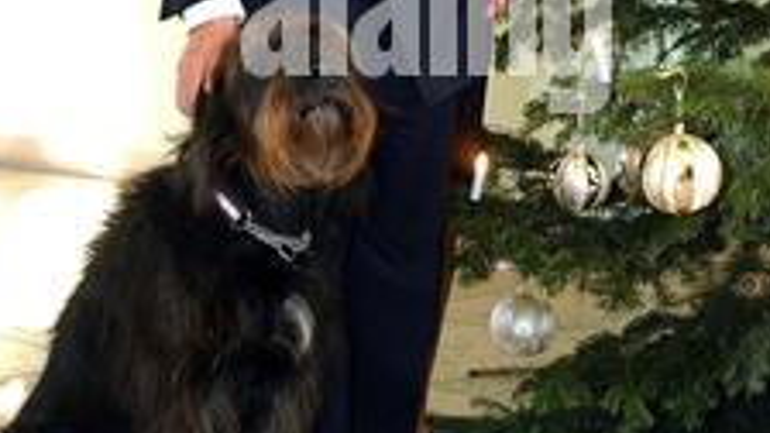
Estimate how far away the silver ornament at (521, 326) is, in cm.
288.9
